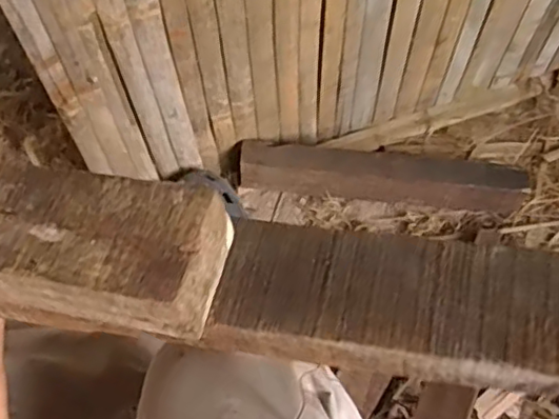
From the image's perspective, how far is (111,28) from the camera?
61.8 centimetres

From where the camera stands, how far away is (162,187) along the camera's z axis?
288 mm

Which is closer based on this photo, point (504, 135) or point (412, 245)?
point (412, 245)

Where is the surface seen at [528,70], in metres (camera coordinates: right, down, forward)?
(0.351, -0.196, 0.936)

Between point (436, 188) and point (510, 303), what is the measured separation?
1.913 ft

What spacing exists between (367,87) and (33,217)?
2.014ft

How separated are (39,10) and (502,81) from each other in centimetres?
63.5

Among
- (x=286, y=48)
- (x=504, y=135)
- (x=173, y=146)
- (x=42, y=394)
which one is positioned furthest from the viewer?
(x=504, y=135)

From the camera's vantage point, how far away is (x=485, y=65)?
0.893 meters

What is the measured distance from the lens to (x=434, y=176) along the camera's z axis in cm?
83.3

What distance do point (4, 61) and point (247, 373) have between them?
0.793 metres

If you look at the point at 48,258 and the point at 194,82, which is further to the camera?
the point at 194,82

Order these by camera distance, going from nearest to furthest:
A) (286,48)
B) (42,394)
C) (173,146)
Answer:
(42,394) < (286,48) < (173,146)

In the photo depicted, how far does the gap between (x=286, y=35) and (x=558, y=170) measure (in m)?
0.438

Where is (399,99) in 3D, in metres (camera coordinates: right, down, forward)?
(0.163, -0.150, 0.899)

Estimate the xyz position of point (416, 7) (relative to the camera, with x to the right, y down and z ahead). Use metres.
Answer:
(0.152, -0.224, 0.740)

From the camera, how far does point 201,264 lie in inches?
10.86

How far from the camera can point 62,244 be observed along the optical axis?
28.2cm

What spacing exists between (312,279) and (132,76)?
45.6 centimetres

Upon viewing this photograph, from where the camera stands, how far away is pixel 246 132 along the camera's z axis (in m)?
0.842

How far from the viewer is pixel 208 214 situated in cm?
27.9

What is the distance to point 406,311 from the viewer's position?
0.910ft
